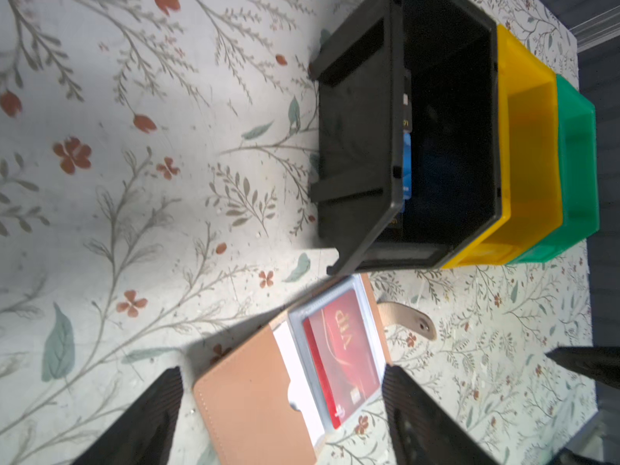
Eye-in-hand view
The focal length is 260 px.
1. Is it the red card at <334, 326> or the black bin at <429, 41> that's closer to the gripper fingers? Return JSON.
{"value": "red card"}
